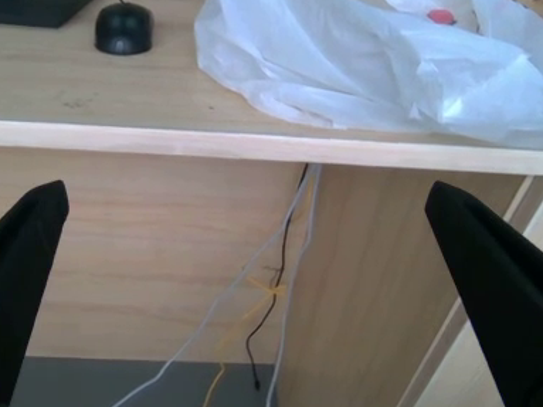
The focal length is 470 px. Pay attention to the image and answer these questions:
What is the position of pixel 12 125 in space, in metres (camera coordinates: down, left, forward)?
(-0.052, 0.172, 0.285)

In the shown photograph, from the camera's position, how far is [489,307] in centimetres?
10.6

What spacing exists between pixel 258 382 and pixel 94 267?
0.490 m

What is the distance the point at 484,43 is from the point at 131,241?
0.782 meters

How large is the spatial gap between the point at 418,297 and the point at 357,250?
0.548 ft

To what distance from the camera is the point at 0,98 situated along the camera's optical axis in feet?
1.005

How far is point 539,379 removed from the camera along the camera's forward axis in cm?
8.9

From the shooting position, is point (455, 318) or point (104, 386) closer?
point (455, 318)

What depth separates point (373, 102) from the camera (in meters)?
0.306

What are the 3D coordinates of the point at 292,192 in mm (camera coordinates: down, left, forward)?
(-20, -33, 860)

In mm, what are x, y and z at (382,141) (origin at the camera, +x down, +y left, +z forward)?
(-41, -71, 319)

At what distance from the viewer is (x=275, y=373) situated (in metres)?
1.108

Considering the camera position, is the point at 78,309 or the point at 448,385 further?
the point at 78,309

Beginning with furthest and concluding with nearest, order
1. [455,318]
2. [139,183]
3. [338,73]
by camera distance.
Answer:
[139,183] → [455,318] → [338,73]

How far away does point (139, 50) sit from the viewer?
39.3 centimetres

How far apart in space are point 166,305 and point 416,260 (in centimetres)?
66.0

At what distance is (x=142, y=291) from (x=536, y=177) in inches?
32.02

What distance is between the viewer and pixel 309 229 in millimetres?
843

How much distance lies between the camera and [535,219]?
0.379 meters

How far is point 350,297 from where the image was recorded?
2.262ft

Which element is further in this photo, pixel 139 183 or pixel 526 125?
pixel 139 183

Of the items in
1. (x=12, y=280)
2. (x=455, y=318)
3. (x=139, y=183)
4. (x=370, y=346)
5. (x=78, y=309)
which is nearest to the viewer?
(x=12, y=280)

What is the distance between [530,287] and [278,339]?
1.043 meters
